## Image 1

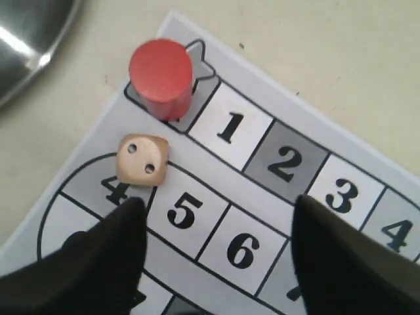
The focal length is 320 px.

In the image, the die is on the left.
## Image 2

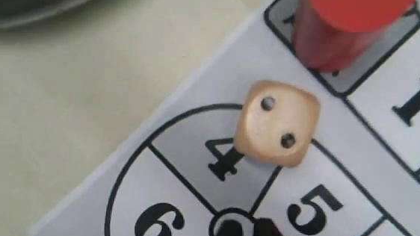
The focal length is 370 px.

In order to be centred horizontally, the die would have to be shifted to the left.
